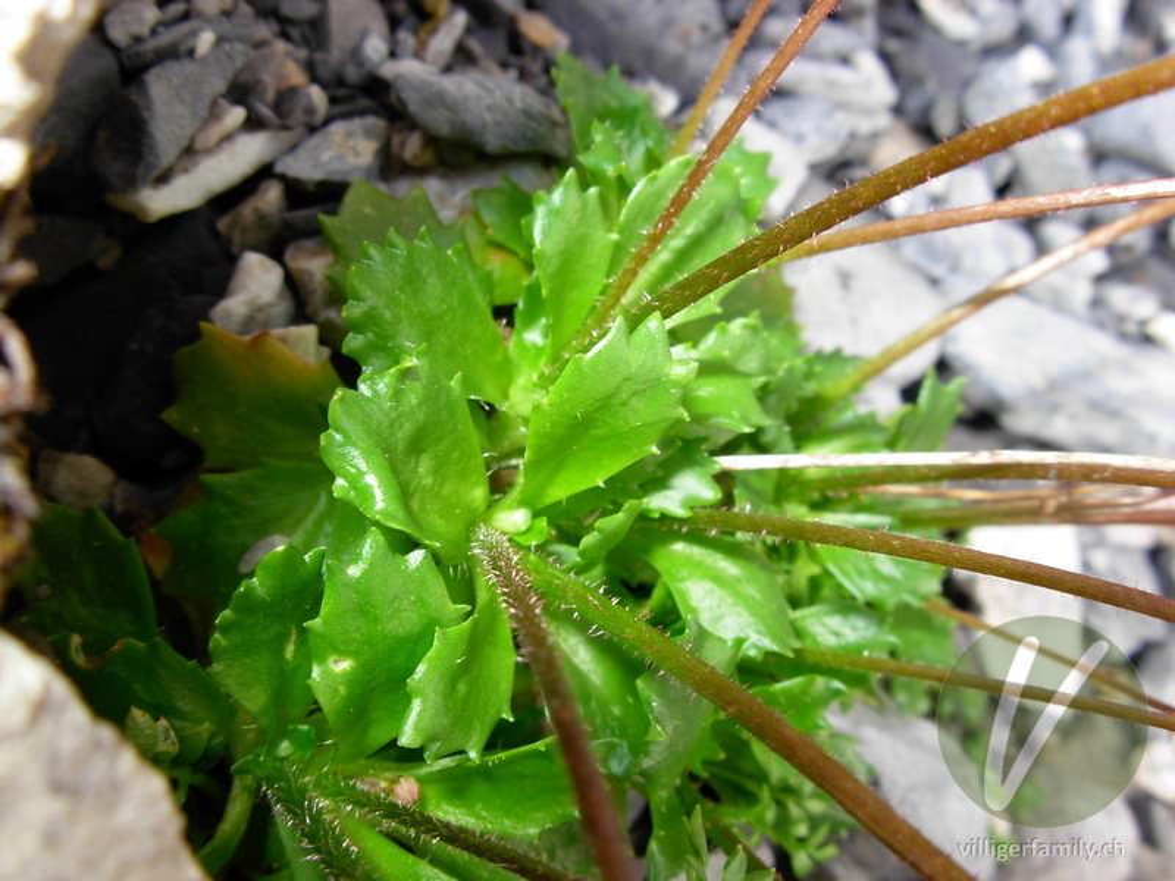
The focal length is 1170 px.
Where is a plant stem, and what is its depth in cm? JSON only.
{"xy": [231, 824], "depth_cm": 8.6}
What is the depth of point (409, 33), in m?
0.126
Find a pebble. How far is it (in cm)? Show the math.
Location: (207, 175)
Edges: (122, 210), (303, 131)
Apparent size = √((303 - 122)² + (210 - 131)²) = 197 px
True size ≈ 1.8 cm
Depth = focal length · true size / apparent size = 1170 · 1.8 / 197 = 10.7 cm
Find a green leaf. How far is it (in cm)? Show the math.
Location: (375, 639)
Edges: (345, 759), (387, 536)
Apparent size = √((387 - 345)² + (759 - 536)²) = 227 px
True size ≈ 1.7 cm
Depth = focal length · true size / apparent size = 1170 · 1.7 / 227 = 8.8 cm
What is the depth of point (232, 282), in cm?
10.9
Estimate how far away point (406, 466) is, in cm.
9.1
